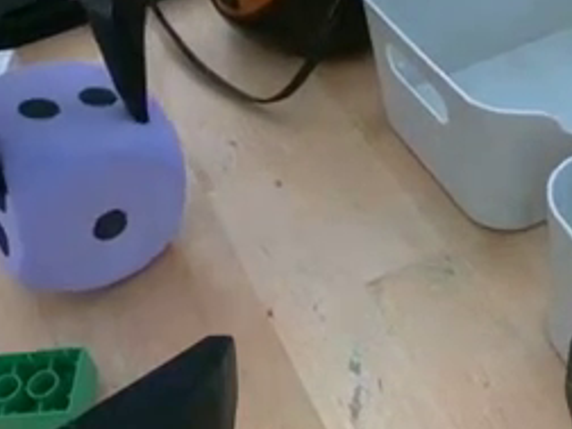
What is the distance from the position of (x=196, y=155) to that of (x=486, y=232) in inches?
6.72

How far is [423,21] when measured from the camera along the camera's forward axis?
407 millimetres

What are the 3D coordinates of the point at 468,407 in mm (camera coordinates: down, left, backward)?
(79, -75, -291)

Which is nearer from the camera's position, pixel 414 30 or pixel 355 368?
pixel 355 368

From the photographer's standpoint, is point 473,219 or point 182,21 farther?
point 182,21

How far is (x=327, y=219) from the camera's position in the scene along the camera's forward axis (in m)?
0.376

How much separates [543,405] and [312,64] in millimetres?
219

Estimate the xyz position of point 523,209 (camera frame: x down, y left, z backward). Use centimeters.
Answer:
(-0.2, -11.1, -33.7)

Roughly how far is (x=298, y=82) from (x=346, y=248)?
10.7cm

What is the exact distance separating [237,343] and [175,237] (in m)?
0.078

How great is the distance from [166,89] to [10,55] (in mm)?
111

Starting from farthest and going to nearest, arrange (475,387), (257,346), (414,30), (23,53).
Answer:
(23,53), (414,30), (257,346), (475,387)

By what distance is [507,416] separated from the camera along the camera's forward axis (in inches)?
11.26

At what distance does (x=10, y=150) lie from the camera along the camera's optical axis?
0.312m

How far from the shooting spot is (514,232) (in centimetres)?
35.0

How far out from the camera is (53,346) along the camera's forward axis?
34.6 centimetres

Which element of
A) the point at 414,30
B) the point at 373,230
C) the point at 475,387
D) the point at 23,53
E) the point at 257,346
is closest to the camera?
the point at 475,387

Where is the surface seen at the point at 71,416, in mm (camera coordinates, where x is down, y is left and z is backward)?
(82, 86, -298)

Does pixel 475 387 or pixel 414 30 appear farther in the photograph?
pixel 414 30

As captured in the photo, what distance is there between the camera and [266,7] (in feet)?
1.422

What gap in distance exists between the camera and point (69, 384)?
1.017 feet

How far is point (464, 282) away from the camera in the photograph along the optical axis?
13.17 inches
